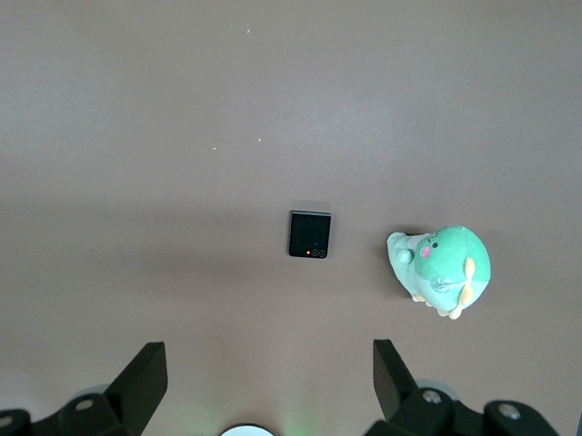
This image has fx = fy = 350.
Does the gap between the lens and the spot at pixel (408, 161) exceed 40 cm? -> Yes.
how far away is the spot at pixel (408, 161) from the spot at pixel (309, 232)
Use a full sentence. -> From the spot at pixel (309, 232) to the spot at pixel (408, 161) it is 21.6 cm.
Estimate the distance from the camera to the spot at pixel (111, 116). Use a full sentence. -> The distance between the lens and the spot at pixel (111, 116) is 60.2 cm.
